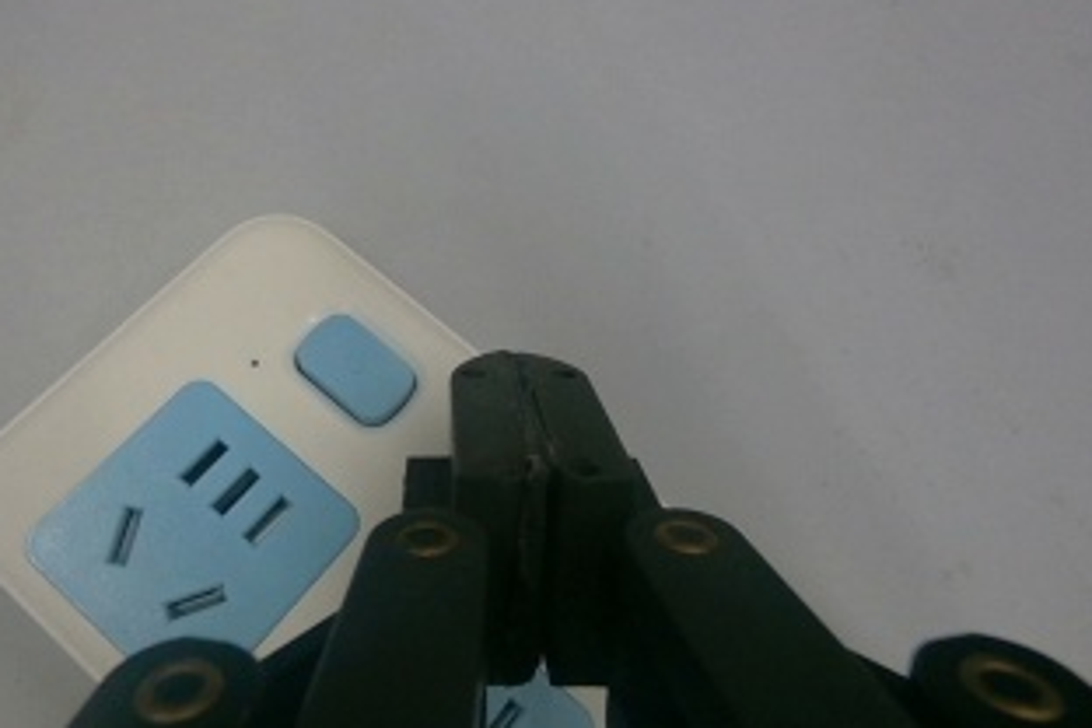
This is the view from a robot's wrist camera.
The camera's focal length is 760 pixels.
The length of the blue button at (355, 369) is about 1.8 cm.
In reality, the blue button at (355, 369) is 1.1 cm wide.
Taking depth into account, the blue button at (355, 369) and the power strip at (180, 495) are 3.0 cm apart.
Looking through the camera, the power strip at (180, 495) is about 10.7 cm away.
